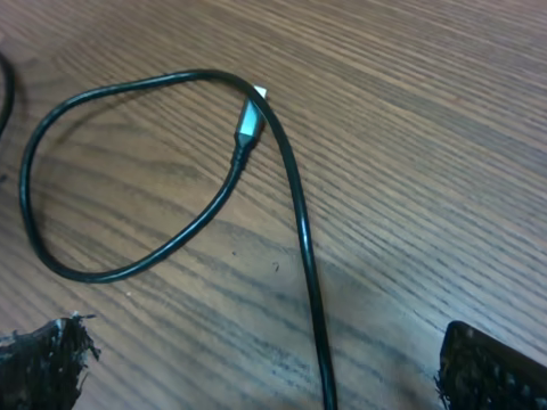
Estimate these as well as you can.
> Say the depth of the point at (489, 297). Use centimeters.
14.3
> Find the real distance, not the image one, between the point at (213, 304) and the point at (18, 194). Use centimeters.
11.8
> For this image, determine the depth of the point at (403, 211). Use centimeters.
16.1
> Can you tell how far the point at (18, 194) is from the camera? Use centimeters.
18.5
> Estimate the real-world distance between the point at (403, 211) and the point at (213, 109). Use centimeters.
10.9
> Which one is farther, camera-wise: the point at (160, 337) or the point at (213, 109)?
point at (213, 109)
> Could you tell me how far apart the point at (445, 92) and the point at (160, 337) really are? Use centimeters.
17.3
